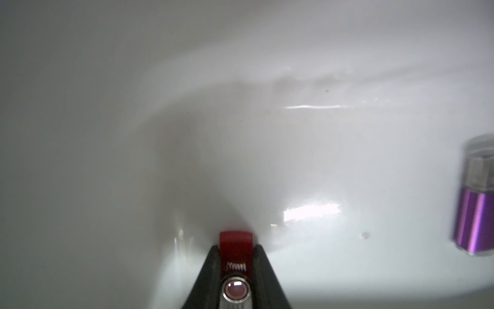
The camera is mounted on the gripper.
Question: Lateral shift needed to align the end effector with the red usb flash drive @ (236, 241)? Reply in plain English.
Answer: The side offset from the fingertips to the red usb flash drive @ (236, 241) works out to 0.3 cm to the left.

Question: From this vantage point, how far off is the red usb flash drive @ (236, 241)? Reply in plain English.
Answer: By my estimate, the red usb flash drive @ (236, 241) is 9.4 cm from the camera.

